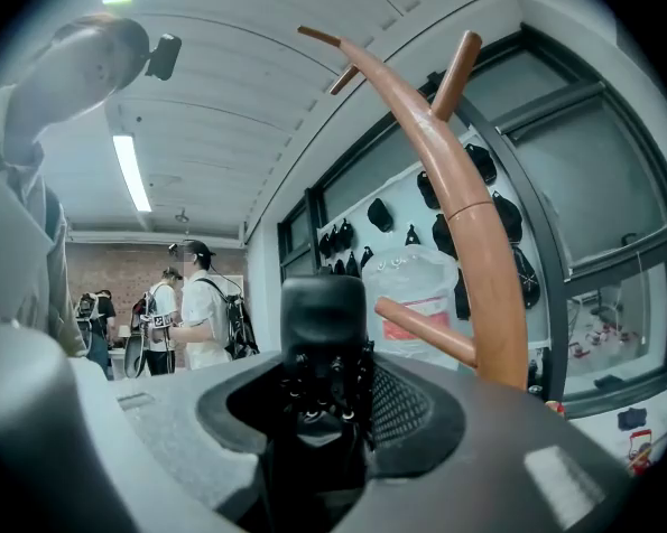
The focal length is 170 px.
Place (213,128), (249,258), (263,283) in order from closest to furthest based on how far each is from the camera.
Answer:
(213,128)
(263,283)
(249,258)

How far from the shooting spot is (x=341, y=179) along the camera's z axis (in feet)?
5.670

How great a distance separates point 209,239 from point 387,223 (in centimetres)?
310.7

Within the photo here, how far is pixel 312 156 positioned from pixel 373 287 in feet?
5.151

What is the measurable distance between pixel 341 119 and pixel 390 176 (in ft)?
2.079

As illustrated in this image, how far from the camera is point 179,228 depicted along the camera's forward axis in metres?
2.477

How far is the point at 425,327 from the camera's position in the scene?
0.107 metres

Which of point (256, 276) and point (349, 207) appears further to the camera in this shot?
point (256, 276)

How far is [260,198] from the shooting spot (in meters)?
2.346

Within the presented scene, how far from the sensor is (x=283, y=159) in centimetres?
173.8

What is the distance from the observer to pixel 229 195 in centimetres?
213.9

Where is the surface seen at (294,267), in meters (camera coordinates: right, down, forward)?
(-0.532, 0.007, 2.257)

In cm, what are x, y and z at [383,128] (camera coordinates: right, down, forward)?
(44.3, -119.4, 120.4)

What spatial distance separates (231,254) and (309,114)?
282.1 centimetres

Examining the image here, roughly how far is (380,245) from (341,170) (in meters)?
0.995

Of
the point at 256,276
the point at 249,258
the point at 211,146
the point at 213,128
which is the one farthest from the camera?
the point at 249,258

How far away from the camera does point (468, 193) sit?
0.254ft

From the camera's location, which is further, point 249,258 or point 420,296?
point 249,258

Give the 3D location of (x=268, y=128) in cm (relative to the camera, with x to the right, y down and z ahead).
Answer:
(-62.9, -137.1, 133.7)

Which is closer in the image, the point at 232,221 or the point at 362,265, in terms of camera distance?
the point at 362,265

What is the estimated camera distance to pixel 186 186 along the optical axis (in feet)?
5.542

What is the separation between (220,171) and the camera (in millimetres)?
1684

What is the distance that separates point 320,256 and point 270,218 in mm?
1332
